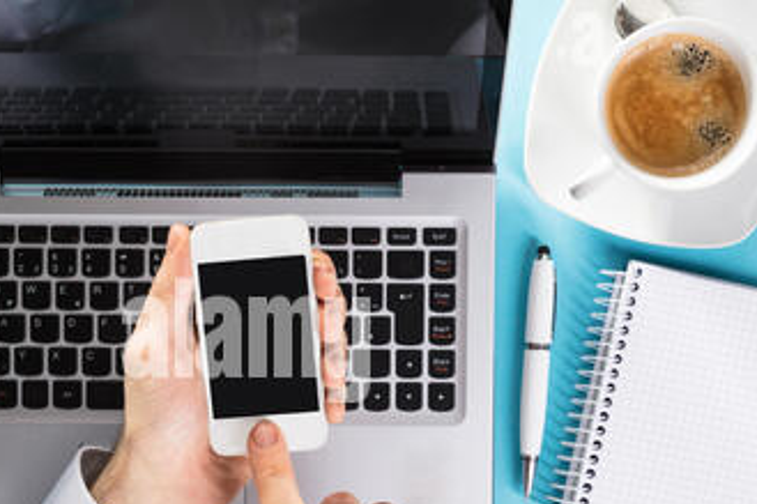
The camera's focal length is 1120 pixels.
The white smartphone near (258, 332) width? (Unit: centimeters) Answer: 5.7
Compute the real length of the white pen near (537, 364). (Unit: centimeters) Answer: 13.9
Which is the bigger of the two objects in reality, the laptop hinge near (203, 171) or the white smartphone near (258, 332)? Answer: laptop hinge
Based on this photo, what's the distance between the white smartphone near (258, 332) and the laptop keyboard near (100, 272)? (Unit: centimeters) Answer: 11.5
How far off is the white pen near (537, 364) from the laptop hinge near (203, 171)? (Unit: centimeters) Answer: 21.3
